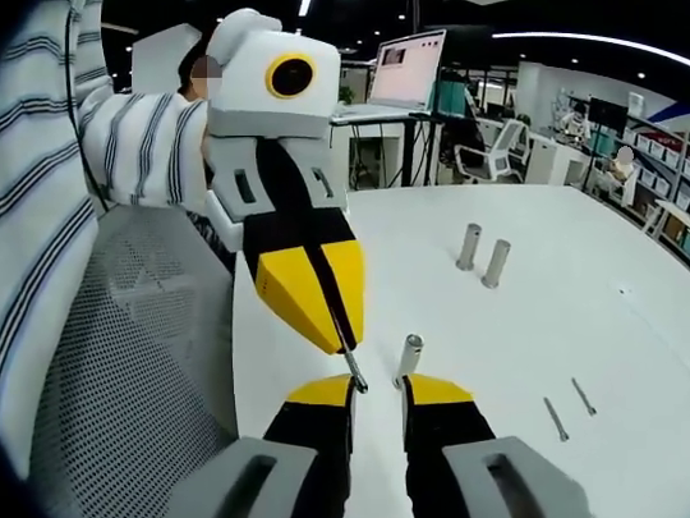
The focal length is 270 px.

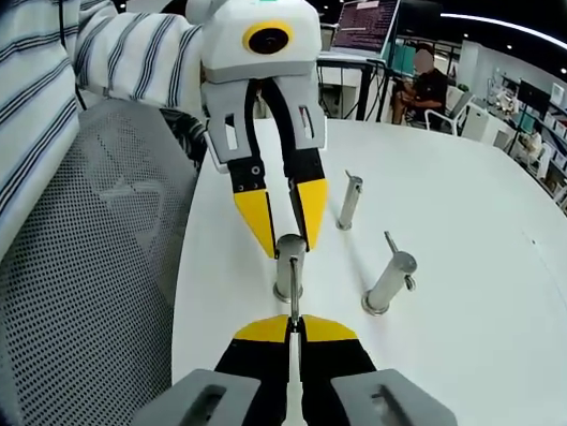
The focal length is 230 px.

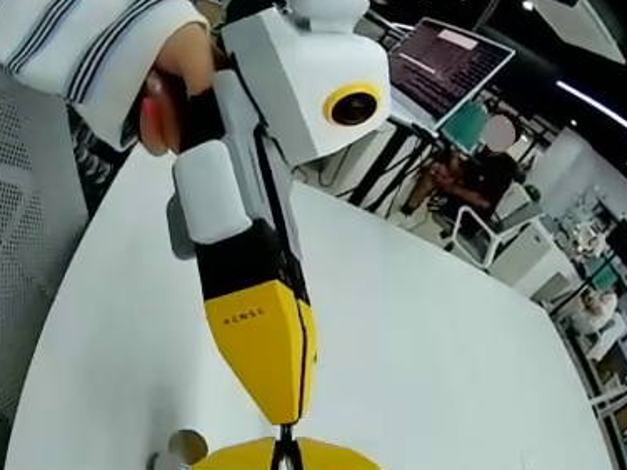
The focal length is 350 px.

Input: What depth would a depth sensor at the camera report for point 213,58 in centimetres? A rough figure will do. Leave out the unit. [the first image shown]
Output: 11
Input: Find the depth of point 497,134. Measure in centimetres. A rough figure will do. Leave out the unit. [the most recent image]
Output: 201
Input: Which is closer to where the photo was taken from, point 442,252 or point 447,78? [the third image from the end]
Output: point 442,252
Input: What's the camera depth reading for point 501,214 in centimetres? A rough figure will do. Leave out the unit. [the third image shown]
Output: 239
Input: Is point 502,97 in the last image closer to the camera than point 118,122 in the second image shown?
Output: no
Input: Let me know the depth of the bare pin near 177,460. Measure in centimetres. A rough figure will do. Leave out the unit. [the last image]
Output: 13
